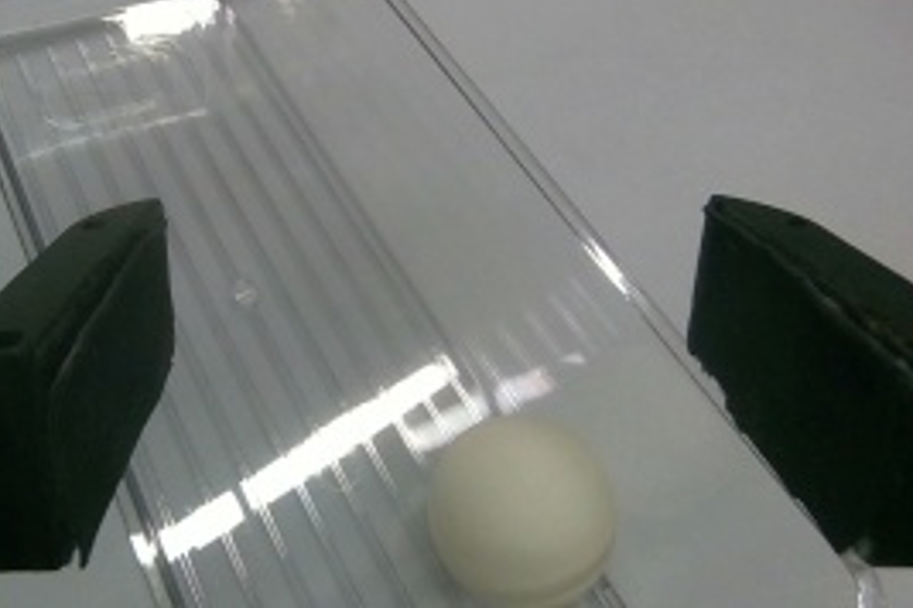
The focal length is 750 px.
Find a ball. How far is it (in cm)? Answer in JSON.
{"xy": [521, 503], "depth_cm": 14.9}
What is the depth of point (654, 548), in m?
0.188
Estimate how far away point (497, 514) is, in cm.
15.0
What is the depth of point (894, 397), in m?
0.066
